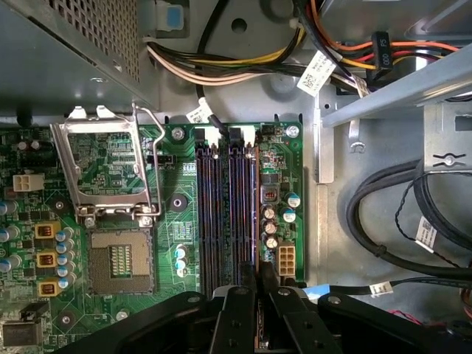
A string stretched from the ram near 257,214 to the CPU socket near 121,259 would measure 9 centimeters.
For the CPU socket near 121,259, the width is 4 centimeters.
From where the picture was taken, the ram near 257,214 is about 18 centimeters away.
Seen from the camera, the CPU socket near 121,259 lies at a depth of 19 centimeters.
